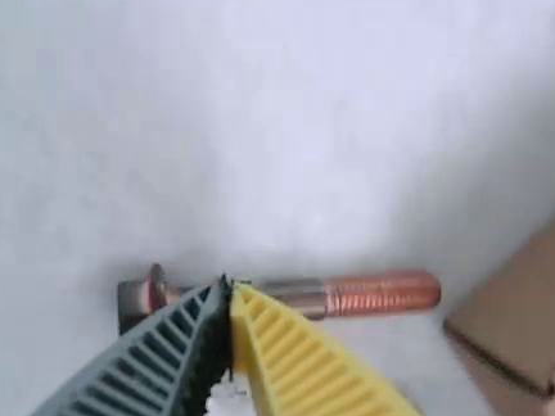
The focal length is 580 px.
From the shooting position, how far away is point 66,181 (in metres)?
0.140

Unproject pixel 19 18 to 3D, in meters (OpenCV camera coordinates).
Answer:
(-0.059, -0.043, 0.131)

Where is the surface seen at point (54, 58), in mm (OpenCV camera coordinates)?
(-52, -35, 134)

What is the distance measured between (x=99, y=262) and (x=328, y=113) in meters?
0.069

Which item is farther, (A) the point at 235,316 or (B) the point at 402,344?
(B) the point at 402,344

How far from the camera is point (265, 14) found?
0.454 feet

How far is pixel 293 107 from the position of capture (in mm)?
144

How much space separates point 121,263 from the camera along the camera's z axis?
0.146m

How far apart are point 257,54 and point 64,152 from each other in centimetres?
5.2

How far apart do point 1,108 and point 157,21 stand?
0.042 metres

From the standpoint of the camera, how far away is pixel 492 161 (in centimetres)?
15.3

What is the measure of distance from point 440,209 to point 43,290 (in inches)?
4.09

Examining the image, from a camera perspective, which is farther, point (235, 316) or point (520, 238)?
point (520, 238)

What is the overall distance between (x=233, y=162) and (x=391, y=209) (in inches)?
1.72

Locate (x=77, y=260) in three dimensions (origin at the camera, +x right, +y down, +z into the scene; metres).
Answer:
(-0.050, 0.013, 0.144)

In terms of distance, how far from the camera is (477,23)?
0.145 meters

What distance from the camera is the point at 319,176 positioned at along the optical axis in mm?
150

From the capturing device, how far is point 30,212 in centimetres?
14.0

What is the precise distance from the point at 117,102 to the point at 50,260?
0.043m

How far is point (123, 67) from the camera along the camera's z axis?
0.447 ft

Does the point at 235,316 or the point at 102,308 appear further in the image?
the point at 102,308
